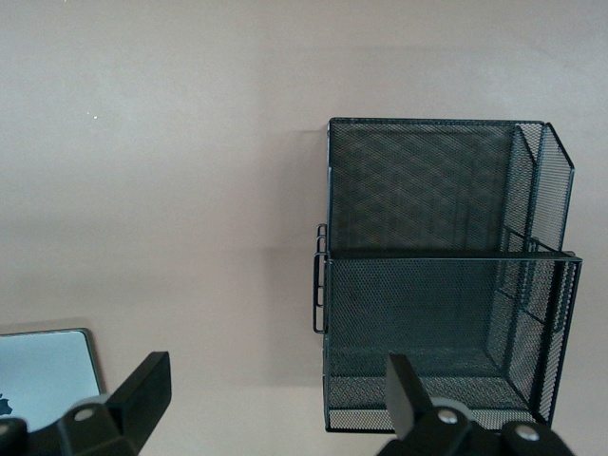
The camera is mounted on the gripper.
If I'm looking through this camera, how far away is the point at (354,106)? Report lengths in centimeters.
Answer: 46.4 centimeters
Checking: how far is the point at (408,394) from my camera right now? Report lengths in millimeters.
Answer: 118 millimeters
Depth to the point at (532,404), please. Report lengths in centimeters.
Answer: 41.6 centimeters
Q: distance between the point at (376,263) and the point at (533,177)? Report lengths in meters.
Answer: 0.219 meters
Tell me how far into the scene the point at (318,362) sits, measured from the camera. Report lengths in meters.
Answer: 0.547 meters
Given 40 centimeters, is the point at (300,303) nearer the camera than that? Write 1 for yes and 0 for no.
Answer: 0
